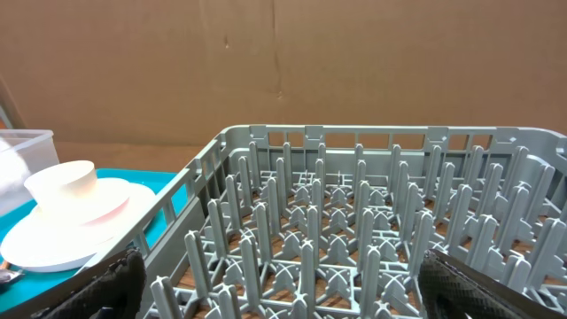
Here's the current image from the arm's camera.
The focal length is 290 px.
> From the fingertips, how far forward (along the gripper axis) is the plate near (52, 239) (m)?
0.208 m
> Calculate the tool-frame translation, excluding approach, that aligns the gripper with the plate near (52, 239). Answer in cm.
28.7 cm left, then 16.9 cm down
